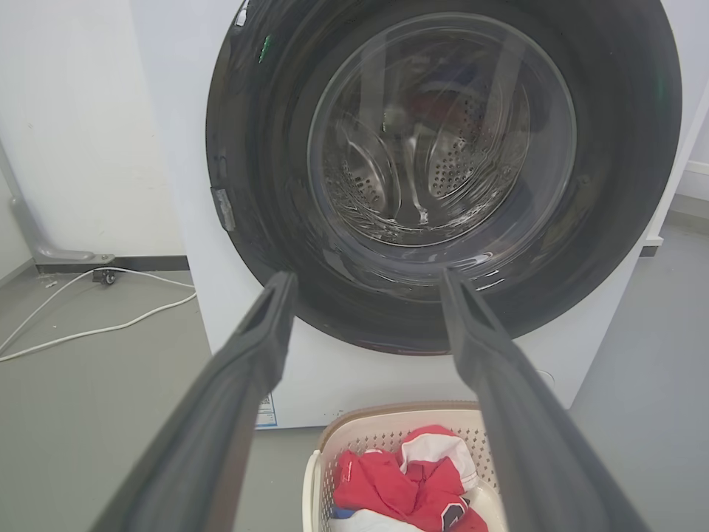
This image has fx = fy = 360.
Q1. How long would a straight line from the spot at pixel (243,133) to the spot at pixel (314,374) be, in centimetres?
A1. Roughly 36.6 cm.

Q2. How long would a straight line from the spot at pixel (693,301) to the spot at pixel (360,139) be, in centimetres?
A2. Roughly 112.1 cm.

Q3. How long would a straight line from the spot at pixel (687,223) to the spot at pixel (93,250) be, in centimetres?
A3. Roughly 217.4 cm.

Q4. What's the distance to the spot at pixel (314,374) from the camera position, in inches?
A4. Estimated at 22.4 in.

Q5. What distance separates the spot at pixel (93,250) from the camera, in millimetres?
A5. Roughly 1122 mm.

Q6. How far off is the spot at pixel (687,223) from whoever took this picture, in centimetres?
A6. 137.3 cm from the camera.

